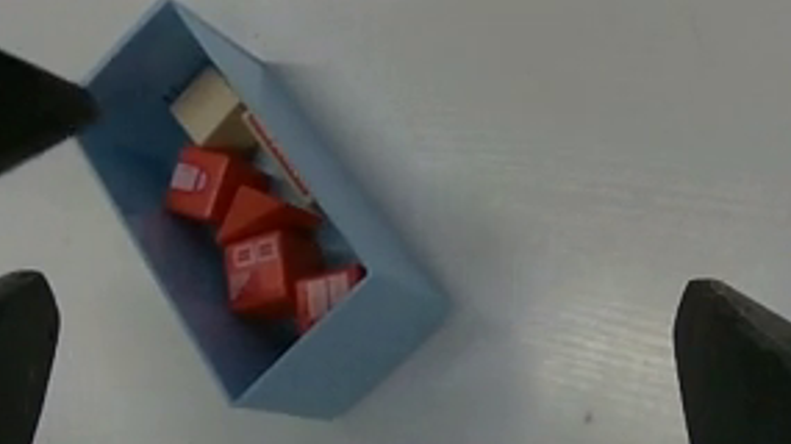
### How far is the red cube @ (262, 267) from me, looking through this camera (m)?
Close to 0.448 meters.

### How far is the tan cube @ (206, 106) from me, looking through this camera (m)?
Close to 0.490 meters.

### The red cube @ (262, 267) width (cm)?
I'd say 3.3 centimeters.

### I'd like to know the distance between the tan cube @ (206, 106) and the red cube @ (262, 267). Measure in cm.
Estimated: 8.5 centimeters.

